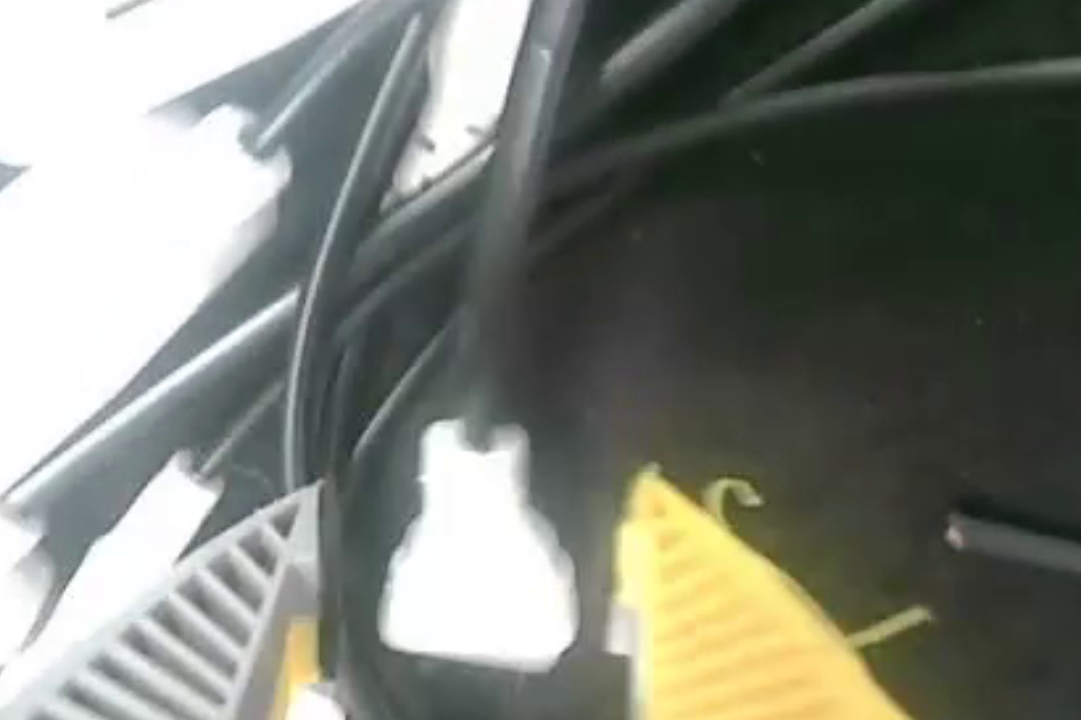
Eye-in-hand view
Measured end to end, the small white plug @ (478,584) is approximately 3 cm.
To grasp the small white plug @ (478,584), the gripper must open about 2 cm.
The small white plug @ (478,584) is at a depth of 14 cm.
